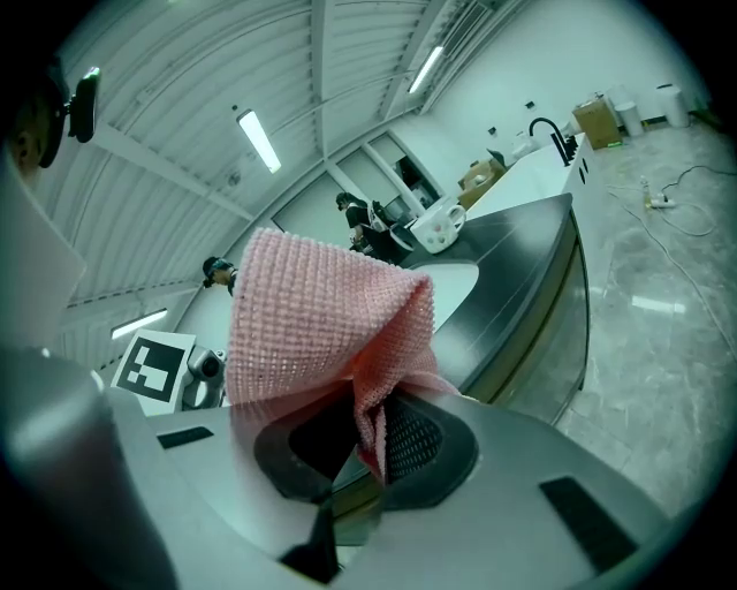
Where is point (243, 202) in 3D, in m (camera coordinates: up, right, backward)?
(1.486, -2.146, -2.355)

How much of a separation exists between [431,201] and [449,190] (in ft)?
1.656

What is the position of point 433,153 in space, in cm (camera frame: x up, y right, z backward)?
(320.5, 148.1, -331.9)

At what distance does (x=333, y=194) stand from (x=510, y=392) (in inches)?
151.14

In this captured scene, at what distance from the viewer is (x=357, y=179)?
329.8 centimetres

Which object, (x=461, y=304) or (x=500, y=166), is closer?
(x=461, y=304)

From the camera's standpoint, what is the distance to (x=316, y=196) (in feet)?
10.349

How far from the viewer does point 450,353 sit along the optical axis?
0.179m

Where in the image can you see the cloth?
(324, 335)

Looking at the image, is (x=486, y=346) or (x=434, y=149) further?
(x=434, y=149)

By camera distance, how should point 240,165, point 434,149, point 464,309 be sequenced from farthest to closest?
point 434,149, point 240,165, point 464,309

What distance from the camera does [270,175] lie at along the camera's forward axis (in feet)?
7.779

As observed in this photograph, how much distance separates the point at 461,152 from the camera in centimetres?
337.3

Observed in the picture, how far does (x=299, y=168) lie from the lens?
2776mm

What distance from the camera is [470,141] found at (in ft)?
10.078

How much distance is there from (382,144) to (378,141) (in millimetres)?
133

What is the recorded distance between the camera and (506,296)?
0.176 m

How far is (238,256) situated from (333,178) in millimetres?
2447
